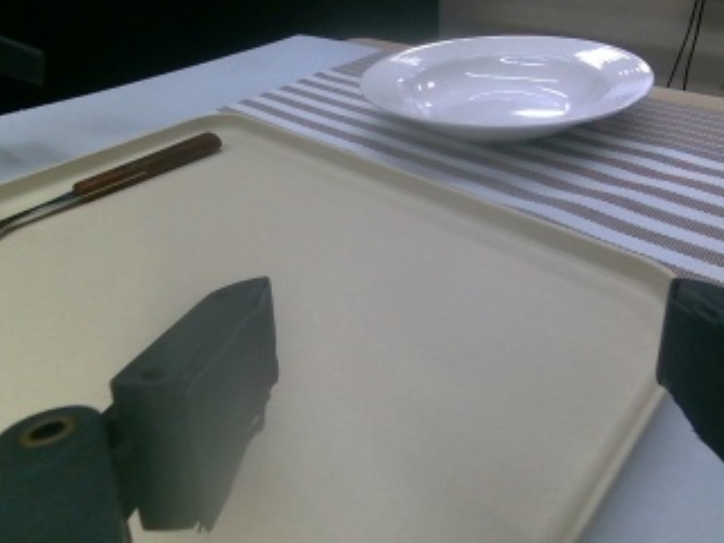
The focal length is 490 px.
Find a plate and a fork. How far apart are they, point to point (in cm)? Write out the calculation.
Plate: pixel (510, 78), depth ≈ 42.2 cm
Fork: pixel (114, 179), depth ≈ 31.9 cm
Offset across the image ≈ 29.6 cm
Depth offset = 42.2 − 31.9 = 10.3 cm
Total distance = √(offset across the image² + depth offset²) = √(29.6² + 10.3²) = 31.3 cm
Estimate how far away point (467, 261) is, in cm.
23.7
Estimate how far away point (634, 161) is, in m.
0.314
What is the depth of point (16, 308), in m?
0.230
